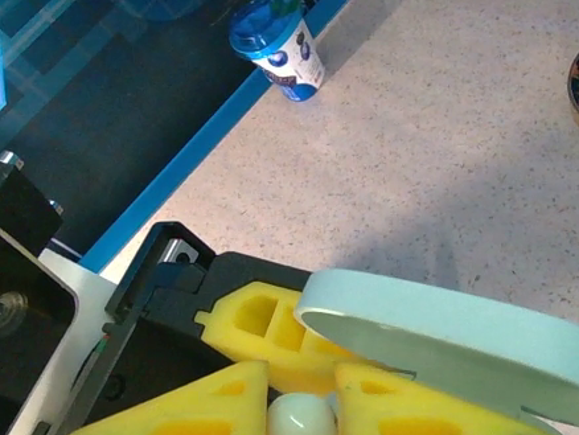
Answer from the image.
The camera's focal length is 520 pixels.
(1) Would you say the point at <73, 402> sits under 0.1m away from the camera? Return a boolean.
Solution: false
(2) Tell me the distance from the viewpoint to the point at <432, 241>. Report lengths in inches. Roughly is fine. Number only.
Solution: 17
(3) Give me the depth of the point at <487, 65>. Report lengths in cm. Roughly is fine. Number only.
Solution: 51
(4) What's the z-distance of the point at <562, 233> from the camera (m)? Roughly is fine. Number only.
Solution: 0.38
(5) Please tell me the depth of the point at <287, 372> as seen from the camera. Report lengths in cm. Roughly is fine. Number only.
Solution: 13
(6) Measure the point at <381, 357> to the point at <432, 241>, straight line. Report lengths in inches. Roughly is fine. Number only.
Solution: 13
